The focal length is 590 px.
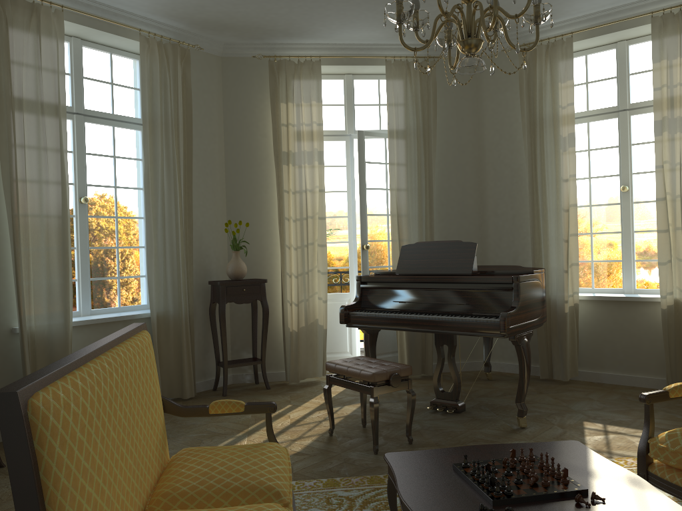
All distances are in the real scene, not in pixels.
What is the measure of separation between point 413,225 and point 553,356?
76.9 inches

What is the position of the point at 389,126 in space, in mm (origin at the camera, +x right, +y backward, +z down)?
(516, -6311, -1377)

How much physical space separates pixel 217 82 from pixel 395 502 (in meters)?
4.96

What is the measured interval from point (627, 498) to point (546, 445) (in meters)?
0.57

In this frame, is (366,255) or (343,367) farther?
(366,255)

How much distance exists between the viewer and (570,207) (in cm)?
581

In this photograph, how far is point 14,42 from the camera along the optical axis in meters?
4.54

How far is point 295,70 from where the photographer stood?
6226 millimetres

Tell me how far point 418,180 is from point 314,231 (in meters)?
1.25

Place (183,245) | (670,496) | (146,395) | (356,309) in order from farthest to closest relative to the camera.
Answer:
(183,245) > (356,309) > (670,496) > (146,395)

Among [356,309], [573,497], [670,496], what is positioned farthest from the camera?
[356,309]

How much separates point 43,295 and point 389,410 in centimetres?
296

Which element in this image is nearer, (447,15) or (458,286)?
(447,15)

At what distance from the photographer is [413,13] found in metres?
2.68

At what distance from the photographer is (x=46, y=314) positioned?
4.64m

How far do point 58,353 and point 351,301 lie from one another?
3163mm

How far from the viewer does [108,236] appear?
220 inches

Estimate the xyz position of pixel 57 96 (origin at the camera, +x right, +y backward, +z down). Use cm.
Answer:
(-225, -469, -127)

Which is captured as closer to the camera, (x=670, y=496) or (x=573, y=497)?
(x=573, y=497)

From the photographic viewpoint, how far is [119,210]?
18.7 ft

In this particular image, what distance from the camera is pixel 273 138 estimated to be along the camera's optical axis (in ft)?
20.2

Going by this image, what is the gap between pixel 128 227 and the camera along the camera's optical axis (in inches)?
227

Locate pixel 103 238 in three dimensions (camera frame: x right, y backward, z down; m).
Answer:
(-2.23, -5.55, -0.16)
